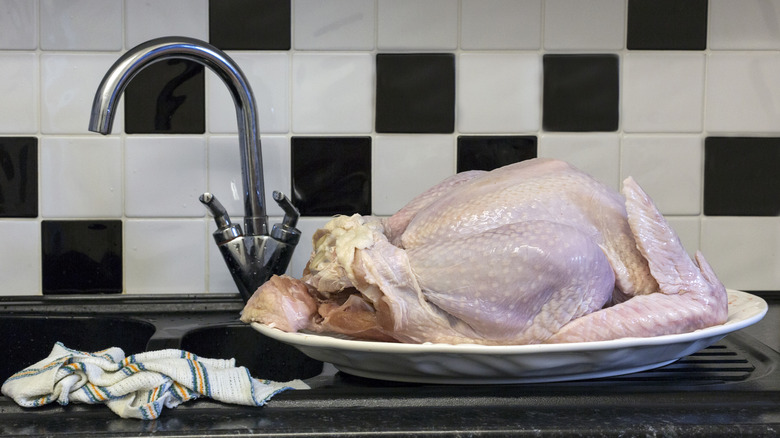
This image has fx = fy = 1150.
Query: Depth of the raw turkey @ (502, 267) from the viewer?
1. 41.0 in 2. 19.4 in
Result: 1.
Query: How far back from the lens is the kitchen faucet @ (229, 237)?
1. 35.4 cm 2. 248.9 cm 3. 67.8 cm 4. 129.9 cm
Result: 4.
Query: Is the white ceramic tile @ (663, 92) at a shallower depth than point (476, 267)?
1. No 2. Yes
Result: 1.
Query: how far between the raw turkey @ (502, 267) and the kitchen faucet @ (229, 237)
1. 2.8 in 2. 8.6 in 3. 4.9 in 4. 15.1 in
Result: 4.
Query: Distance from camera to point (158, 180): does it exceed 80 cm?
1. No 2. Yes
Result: 2.
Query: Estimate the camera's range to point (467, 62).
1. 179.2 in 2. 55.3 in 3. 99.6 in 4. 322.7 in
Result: 2.
